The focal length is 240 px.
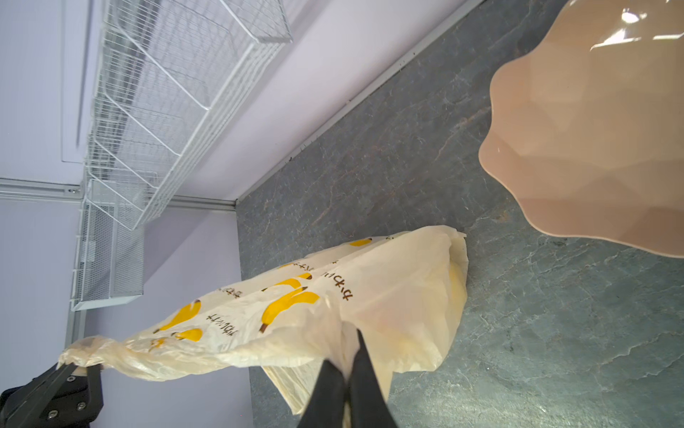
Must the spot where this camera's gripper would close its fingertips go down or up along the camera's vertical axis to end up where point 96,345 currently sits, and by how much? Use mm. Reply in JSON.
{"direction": "down", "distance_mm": 88}

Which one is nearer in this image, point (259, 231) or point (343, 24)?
point (343, 24)

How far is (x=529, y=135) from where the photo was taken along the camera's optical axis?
304 millimetres

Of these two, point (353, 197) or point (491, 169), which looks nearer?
point (491, 169)

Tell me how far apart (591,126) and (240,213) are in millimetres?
899

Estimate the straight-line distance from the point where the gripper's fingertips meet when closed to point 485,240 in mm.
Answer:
329

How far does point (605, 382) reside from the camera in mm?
264

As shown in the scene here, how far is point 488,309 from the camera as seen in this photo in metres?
0.342

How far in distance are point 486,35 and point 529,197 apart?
0.826ft

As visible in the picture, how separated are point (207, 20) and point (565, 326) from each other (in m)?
0.618

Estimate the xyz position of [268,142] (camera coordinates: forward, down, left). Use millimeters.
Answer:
(647, -163, 208)

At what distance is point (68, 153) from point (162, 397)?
2.002 ft

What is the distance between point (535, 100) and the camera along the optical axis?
299 millimetres

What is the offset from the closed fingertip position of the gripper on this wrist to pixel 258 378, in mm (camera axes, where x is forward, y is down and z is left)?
(625, 431, 261)

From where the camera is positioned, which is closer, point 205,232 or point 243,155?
point 243,155

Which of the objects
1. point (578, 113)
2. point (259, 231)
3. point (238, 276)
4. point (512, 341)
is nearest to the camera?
point (578, 113)

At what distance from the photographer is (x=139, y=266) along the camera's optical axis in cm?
57.6

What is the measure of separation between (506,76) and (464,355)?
361mm

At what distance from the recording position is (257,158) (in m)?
0.715

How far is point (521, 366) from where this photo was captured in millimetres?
313

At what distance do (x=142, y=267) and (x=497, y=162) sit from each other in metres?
0.759

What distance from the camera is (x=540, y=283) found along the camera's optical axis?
1.005 feet

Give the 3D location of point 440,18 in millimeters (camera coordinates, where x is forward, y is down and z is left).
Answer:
(414, -303, -163)

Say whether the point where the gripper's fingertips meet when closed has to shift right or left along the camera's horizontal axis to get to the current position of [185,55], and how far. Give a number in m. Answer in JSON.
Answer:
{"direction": "left", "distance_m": 0.266}

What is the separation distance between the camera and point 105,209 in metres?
0.541

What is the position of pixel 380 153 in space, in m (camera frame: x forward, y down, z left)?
(0.483, -0.100, -0.070)

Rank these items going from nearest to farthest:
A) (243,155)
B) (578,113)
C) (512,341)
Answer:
(578,113) < (512,341) < (243,155)
